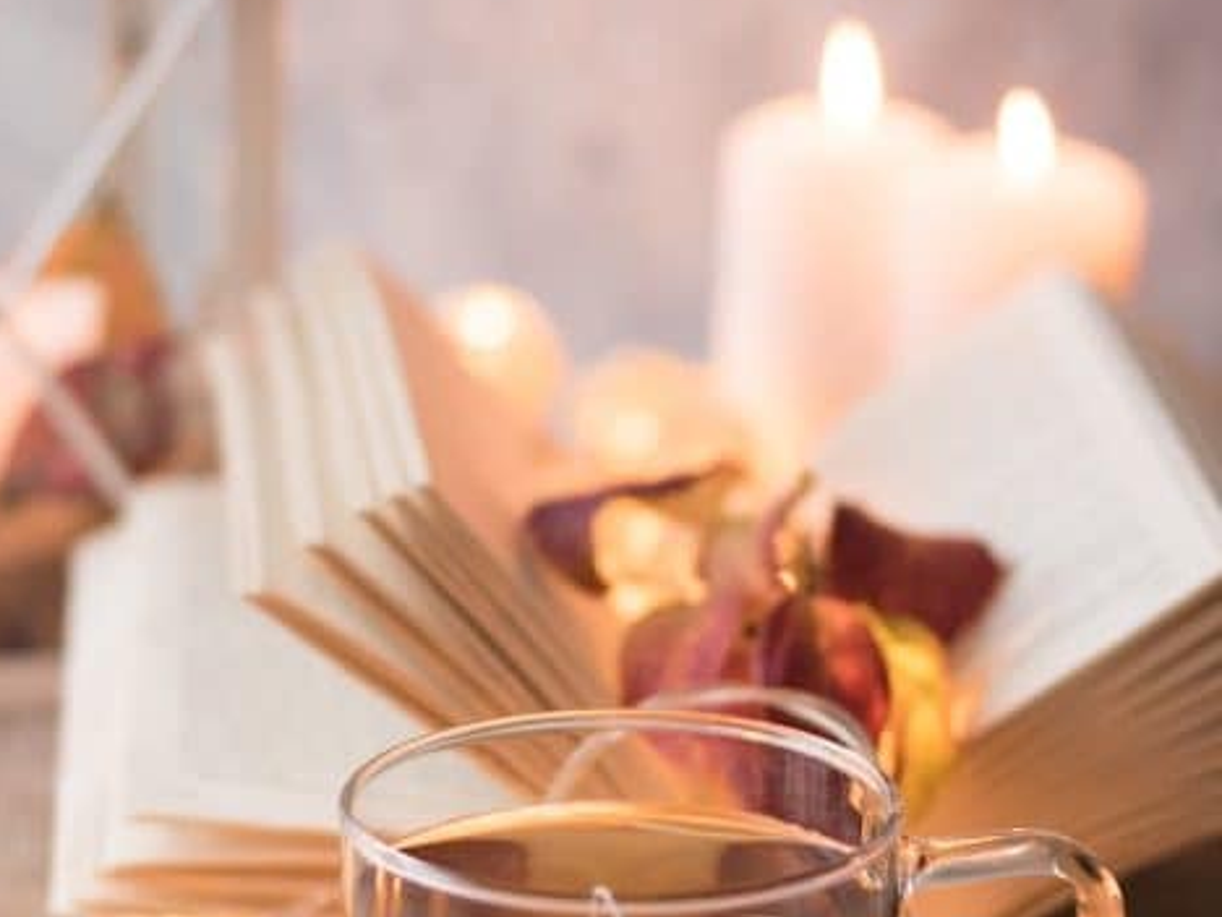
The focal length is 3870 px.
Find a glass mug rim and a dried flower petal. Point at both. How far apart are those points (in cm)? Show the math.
Glass mug rim: at (633, 724), depth ≈ 57.8 cm
Dried flower petal: at (580, 513), depth ≈ 71.1 cm
Difference in the image plane ≈ 3.3 cm
Depth difference = 71.1 - 57.8 = 13.3 cm
Straight-line distance = √(difference in the image plane² + depth difference²) = √(3.3² + 13.3²) = 13.7 cm
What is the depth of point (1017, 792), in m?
0.682
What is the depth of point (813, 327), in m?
0.947
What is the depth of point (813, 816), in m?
0.568
